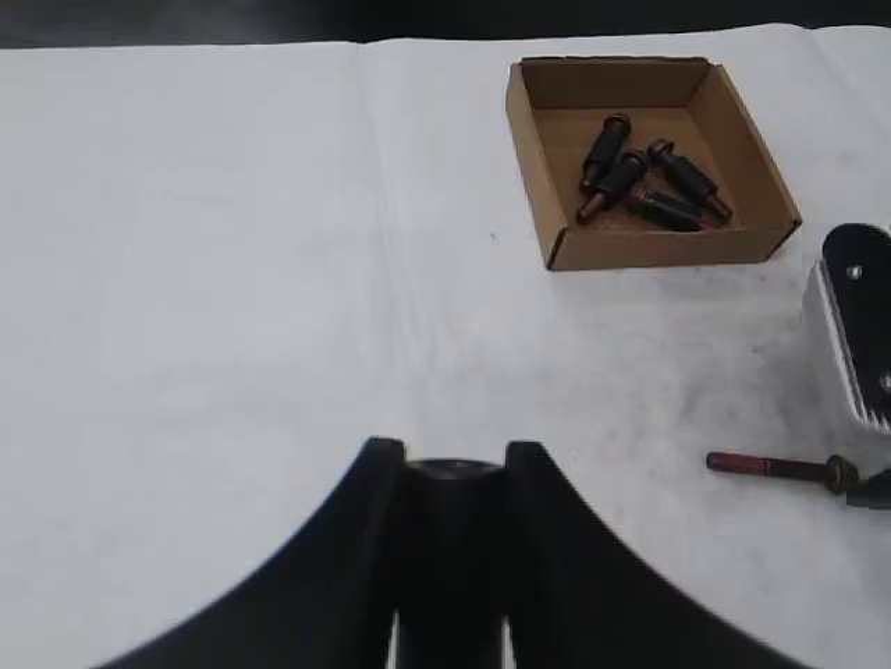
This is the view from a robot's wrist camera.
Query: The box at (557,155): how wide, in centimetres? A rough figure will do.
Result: I'd estimate 16cm.
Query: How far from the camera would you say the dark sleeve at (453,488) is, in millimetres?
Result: Approximately 105mm.
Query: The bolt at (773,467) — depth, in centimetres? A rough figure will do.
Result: That's 36cm.
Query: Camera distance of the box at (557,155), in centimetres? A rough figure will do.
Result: Looks like 49cm.
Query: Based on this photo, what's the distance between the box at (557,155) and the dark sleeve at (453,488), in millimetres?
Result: About 412mm apart.
